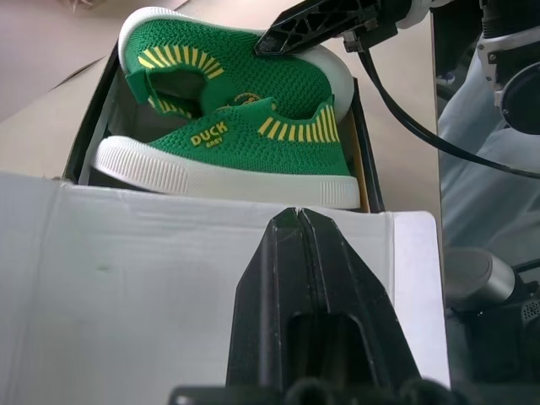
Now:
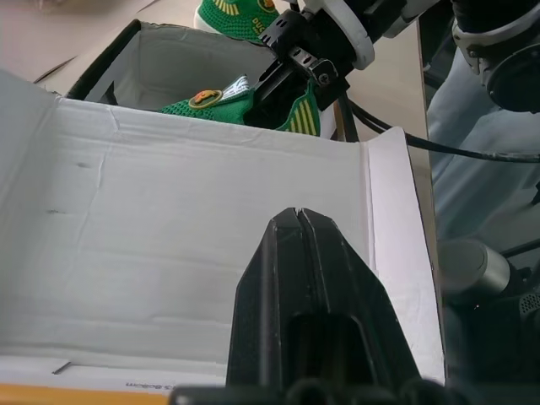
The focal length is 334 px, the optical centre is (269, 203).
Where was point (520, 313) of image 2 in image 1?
[522, 319]
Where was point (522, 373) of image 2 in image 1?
[522, 377]
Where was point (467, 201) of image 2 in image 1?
[475, 213]
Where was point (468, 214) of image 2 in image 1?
[477, 226]
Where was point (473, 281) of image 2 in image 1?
[477, 288]
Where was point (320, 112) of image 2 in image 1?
moved
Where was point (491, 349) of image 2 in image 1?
[492, 354]
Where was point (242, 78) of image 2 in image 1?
moved
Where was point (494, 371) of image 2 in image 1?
[494, 375]
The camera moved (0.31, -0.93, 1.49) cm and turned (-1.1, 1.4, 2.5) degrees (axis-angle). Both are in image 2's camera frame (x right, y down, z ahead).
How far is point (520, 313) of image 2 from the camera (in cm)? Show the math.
Match in image 1: (522, 319)
Lens distortion: small
Without the rotation = (522, 319) rotated by (1.1, -1.4, -2.5) degrees = (512, 299)
Disparity in y = 299 - 313 = -14 px
Pixels from centre = 299 - 203 = 96 px
Depth = (focal length · move down - pixels from centre · move ahead) / disparity = (334 · (-0.93) - 96 · 1.49) / (-14) = (-310.62 - 143.04) / (-14) = -453.66 / (-14) = 32.4 cm
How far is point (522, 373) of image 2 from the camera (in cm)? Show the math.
Match in image 1: (522, 377)
Lens distortion: small
Without the rotation = (522, 377) rotated by (1.1, -1.4, -2.5) degrees = (514, 355)
Disparity in y = 355 - 373 = -18 px
Pixels from centre = 355 - 203 = 152 px
Depth = (focal length · move down - pixels from centre · move ahead) / disparity = (334 · (-0.93) - 152 · 1.49) / (-18) = (-310.62 - 226.48) / (-18) = -537.1 / (-18) = 29.8 cm
